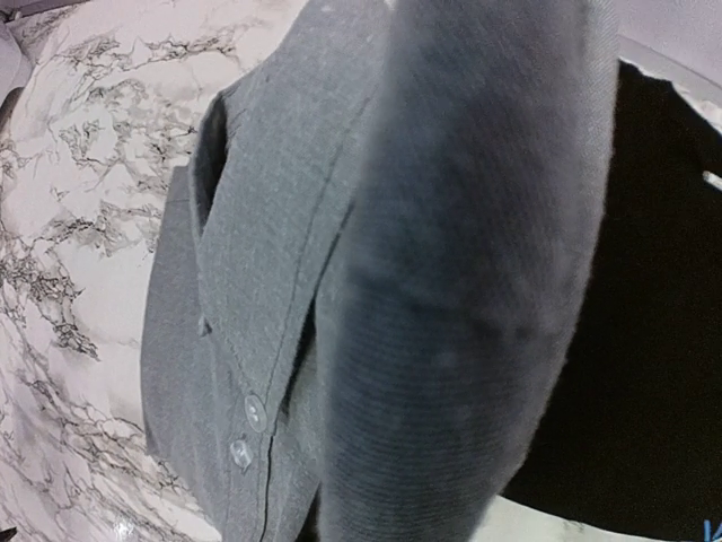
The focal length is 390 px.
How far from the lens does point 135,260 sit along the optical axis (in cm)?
24.9

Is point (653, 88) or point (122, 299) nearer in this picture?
point (653, 88)

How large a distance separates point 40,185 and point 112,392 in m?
0.214

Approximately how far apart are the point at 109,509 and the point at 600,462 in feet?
1.219

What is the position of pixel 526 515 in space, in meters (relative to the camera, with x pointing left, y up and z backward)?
(-0.103, -0.145, -0.182)

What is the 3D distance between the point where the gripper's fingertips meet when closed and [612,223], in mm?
168

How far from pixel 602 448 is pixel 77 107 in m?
0.481

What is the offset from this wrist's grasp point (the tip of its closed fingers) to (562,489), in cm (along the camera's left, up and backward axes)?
(-11.8, -7.3, -8.0)

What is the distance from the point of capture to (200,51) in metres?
0.250

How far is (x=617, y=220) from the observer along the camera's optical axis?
166 mm

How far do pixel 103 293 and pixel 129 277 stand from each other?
0.105 ft

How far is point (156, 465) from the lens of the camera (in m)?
0.236

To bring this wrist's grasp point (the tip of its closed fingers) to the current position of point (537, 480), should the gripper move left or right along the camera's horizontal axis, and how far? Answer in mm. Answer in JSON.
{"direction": "right", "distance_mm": 102}

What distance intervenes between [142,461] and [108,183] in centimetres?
21.6

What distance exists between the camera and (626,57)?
0.183m

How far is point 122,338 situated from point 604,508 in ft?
1.116

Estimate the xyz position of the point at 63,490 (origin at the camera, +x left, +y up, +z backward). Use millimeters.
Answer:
(281, -216, -263)

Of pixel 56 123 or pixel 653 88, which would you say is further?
pixel 56 123

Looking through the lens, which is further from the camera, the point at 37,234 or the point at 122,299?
the point at 37,234

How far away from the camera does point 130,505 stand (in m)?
0.242

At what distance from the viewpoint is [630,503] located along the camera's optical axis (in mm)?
160

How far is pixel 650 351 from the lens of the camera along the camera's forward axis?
0.160 meters

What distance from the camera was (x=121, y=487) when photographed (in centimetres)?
24.4

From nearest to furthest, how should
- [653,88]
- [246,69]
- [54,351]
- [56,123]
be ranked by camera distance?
[653,88]
[246,69]
[54,351]
[56,123]

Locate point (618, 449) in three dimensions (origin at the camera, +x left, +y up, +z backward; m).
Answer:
(-0.147, -0.100, -0.163)

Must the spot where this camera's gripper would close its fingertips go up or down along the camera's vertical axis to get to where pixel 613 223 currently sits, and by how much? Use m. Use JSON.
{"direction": "up", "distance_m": 0.075}

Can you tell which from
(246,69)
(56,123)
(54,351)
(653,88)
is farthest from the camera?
(56,123)
